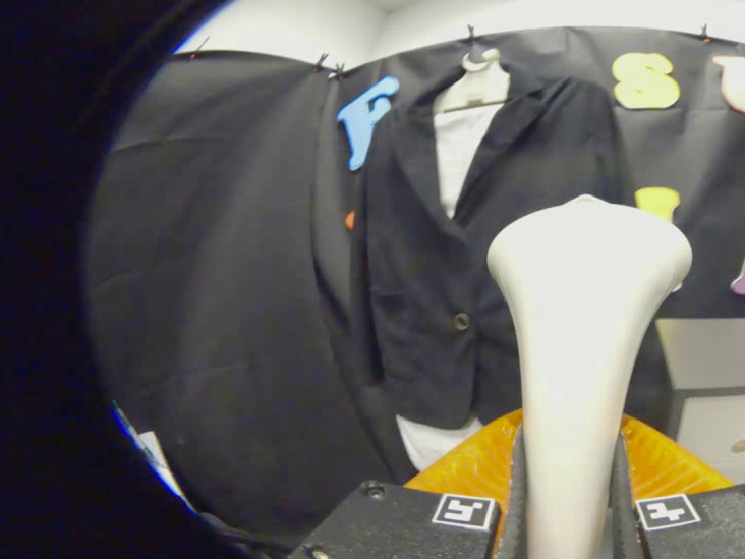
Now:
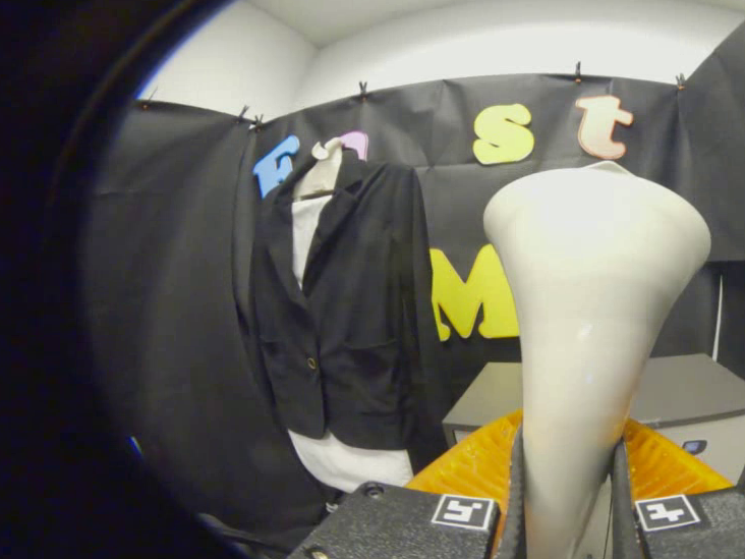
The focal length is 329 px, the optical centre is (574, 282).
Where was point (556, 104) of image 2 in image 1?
[692, 58]
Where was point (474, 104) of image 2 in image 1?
[607, 51]
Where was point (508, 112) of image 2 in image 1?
[647, 60]
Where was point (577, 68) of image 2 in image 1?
[703, 30]
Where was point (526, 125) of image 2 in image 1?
[669, 75]
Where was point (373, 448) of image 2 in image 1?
hidden
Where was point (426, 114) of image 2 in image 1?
[555, 56]
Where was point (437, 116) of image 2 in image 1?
[568, 58]
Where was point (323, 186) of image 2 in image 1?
[482, 96]
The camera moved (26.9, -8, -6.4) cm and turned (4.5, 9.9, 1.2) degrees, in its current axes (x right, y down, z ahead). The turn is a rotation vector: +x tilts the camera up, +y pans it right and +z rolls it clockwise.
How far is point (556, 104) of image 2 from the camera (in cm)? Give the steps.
Same point in image 1: (692, 58)
Lens distortion: too large to triangulate
Depth by eye ~ 87.9 cm
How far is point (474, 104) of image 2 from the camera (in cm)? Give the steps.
Same point in image 1: (607, 51)
Lens distortion: too large to triangulate
Depth by eye ~ 84.4 cm
